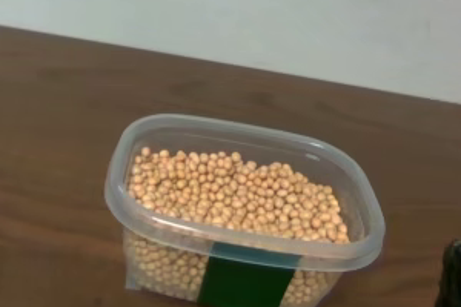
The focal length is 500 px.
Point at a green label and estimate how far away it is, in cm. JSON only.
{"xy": [243, 286], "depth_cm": 27.8}
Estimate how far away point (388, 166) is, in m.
0.464
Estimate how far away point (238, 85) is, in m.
0.566
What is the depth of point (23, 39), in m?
0.591
